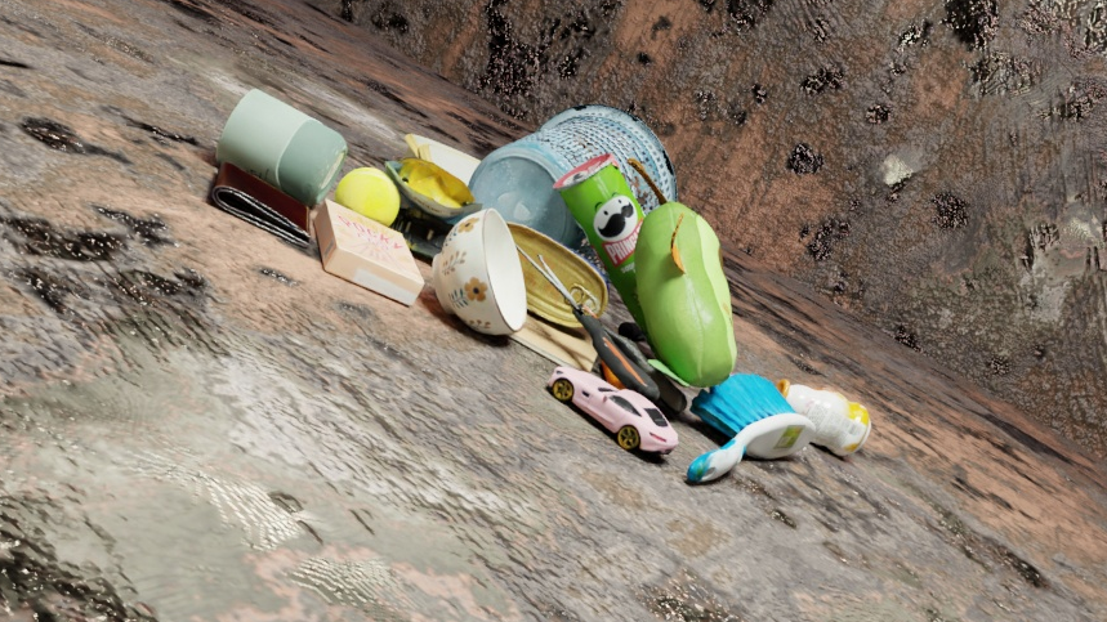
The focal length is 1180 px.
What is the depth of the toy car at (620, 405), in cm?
98.1
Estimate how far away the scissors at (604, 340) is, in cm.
109.4
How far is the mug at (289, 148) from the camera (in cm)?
117.1
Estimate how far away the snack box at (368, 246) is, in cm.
107.4
